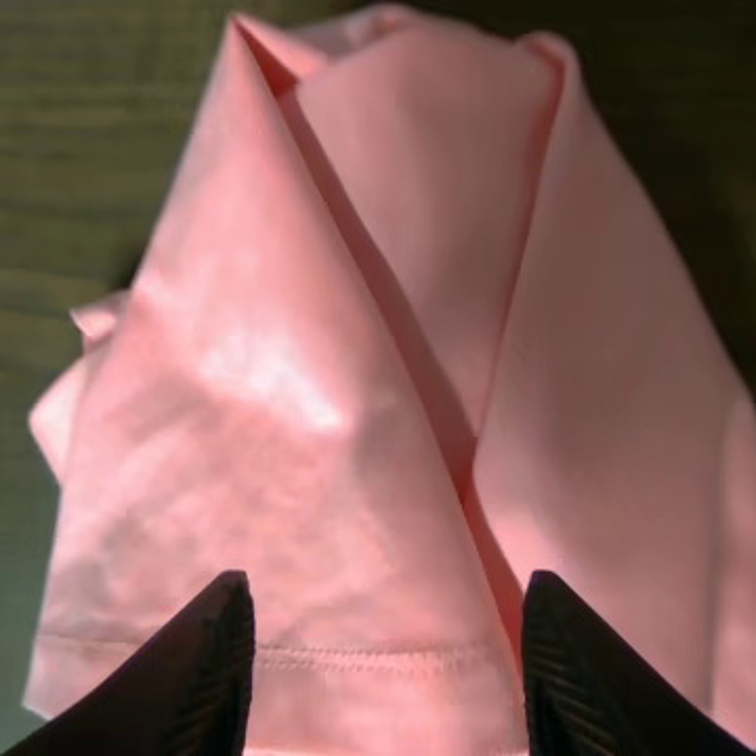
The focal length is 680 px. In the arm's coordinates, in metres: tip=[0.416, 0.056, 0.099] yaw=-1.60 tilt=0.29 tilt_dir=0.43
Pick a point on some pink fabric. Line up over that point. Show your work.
Pink fabric: at (397, 406)
Where the gripper would land: (440, 432)
Error right in the image ≈ -0.005 m
Error up in the image ≈ 0.021 m
Image right, in the arm's axes = (cos(yaw), sin(yaw)) = (cos(-1.60), sin(-1.60)) = (-0.029, -1.000)
Image up, in the arm's axes = (-sin(yaw), cos(yaw)) = (1.000, -0.029)
Move = error right × image right + error up × image up = -0.005 × (-0.029, -1.000) + 0.021 × (1.000, -0.029) = (0.021, 0.004) m
Target = tip + move = (0.416, 0.056) + (0.021, 0.004) = (0.437, 0.060) m
Length of the move = √(0.021² + 0.004²) = 0.021 m
Lined up before the move (within 0.02 m)? 0.021 ≥ 0.02, so no
